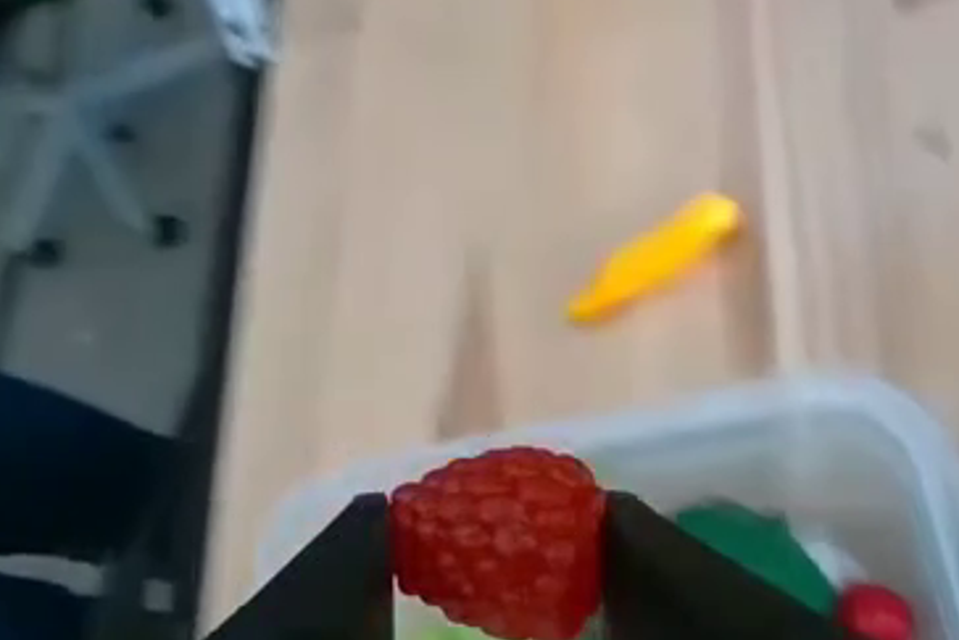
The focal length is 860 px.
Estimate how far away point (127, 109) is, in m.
1.87
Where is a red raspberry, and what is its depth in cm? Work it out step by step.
Location: (496, 517)
Endpoints: (496, 451), (496, 636)
Size in pixels = 636 - 451 = 185 px
Actual size ~ 2.2 cm
Distance from the camera = focal length * actual size / size in pixels = 860 * 2.2 / 185 = 10.2 cm
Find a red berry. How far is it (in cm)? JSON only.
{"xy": [870, 609], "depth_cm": 19.4}
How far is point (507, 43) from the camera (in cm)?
35.5
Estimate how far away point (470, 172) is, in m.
0.35
